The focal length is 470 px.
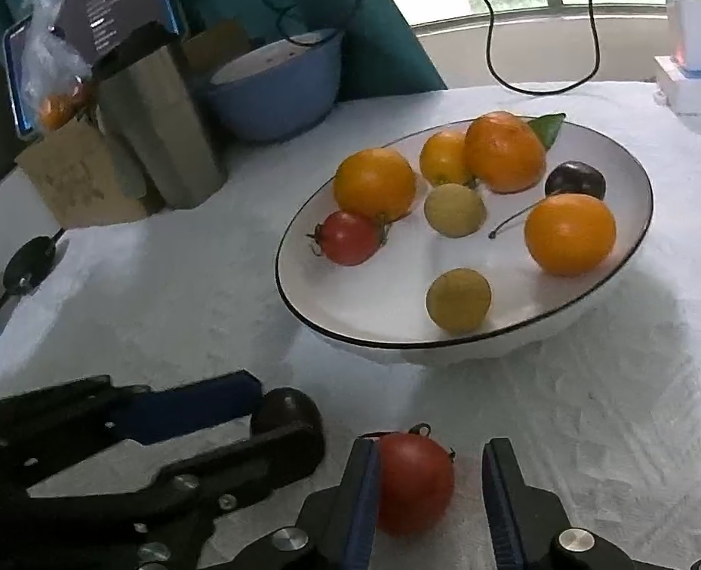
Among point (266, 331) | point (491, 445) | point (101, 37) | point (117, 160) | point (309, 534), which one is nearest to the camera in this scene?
point (309, 534)

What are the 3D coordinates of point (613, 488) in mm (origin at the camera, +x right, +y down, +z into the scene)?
(77, 61, 113)

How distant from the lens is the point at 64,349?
32.4cm

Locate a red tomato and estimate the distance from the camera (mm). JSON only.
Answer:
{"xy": [413, 482], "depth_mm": 110}

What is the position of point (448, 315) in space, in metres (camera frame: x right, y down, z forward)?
(0.036, 0.011, 0.169)

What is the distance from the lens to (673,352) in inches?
5.31

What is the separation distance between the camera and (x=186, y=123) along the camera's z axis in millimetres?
371

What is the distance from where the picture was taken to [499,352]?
0.488ft

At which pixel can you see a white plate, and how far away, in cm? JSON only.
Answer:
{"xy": [633, 169], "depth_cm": 17.8}

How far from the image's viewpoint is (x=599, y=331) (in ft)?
0.514

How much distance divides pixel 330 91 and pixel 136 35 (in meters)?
0.196

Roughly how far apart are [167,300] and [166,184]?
5.63 inches

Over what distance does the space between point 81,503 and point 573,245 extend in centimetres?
18.1

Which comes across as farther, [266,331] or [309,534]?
[266,331]

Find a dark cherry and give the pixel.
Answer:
(284,411)

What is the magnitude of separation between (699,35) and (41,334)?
0.593 metres

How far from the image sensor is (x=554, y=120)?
228 mm

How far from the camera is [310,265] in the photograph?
23.1 cm

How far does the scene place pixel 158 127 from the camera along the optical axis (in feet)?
1.174

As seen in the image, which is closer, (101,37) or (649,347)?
(649,347)

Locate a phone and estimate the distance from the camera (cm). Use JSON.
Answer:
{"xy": [88, 18], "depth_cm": 44.7}
